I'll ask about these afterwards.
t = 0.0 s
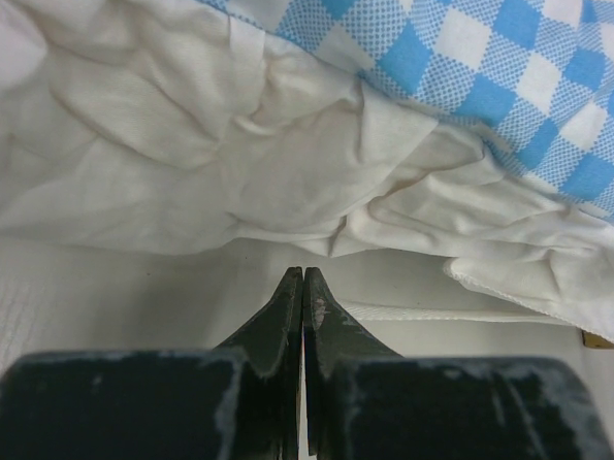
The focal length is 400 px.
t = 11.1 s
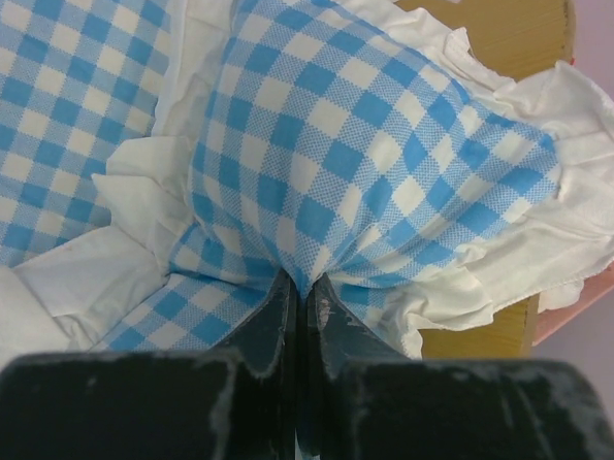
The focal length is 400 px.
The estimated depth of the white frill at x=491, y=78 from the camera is 15.3cm.
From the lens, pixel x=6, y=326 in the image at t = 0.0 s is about 12.5cm away.
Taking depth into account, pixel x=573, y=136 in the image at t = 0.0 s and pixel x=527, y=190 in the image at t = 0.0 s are 1.7cm apart.
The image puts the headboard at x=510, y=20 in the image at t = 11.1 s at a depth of 19.7cm.
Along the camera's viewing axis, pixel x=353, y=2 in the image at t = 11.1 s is 15.6cm out.
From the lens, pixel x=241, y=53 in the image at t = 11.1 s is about 13.9cm away.
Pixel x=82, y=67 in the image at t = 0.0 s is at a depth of 8.9cm.
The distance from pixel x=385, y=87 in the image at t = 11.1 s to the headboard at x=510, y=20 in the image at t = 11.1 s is 12.4cm.
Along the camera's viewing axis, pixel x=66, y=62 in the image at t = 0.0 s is 8.8cm out.
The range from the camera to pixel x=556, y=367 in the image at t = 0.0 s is 3.3cm.
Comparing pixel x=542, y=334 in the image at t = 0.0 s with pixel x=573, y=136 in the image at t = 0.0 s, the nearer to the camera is pixel x=573, y=136 in the image at t = 0.0 s.
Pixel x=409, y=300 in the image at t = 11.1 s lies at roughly 14.9cm from the camera.
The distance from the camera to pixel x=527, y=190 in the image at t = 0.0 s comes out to 10.1cm.
